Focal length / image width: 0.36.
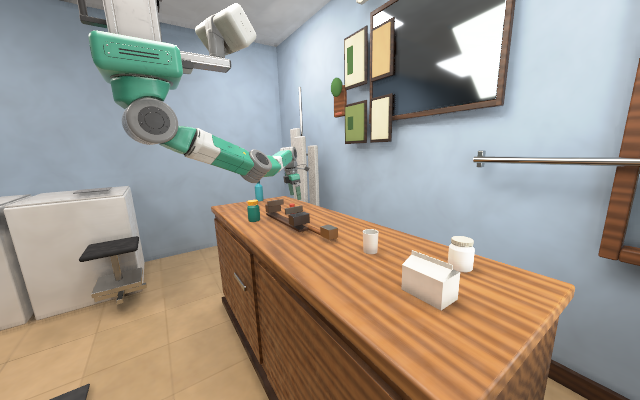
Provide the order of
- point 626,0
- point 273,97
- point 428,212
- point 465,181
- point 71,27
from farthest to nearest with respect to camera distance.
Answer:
point 273,97 > point 71,27 > point 428,212 > point 465,181 > point 626,0

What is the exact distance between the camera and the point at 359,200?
2.554 metres

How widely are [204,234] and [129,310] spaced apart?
1.380 metres

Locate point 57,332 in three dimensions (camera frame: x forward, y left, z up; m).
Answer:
(1.883, 2.004, -1.011)

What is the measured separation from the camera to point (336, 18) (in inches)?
97.04

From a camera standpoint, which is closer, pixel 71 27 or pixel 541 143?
pixel 541 143

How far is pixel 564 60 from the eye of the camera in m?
1.196

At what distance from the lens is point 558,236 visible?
130.3 centimetres

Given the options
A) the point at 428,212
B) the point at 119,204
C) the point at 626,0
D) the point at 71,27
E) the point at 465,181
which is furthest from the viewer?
the point at 71,27

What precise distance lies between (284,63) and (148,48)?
3247 mm

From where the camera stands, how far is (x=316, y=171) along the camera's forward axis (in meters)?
2.689

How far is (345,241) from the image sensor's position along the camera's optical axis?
46.68 inches

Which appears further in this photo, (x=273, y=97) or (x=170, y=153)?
(x=273, y=97)

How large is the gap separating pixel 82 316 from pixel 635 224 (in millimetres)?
3618

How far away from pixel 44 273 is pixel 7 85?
178.6cm

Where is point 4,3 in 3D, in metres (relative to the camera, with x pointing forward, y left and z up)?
(2.188, 2.798, 1.743)

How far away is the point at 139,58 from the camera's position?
58.6cm

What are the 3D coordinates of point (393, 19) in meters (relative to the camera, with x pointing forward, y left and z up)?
(1.825, -0.544, 1.335)

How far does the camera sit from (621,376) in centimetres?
118.4

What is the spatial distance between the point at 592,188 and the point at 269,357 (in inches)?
69.91

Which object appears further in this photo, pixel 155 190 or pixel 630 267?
pixel 155 190

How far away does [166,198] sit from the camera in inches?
122.10

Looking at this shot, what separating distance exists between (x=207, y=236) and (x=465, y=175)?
3185 millimetres
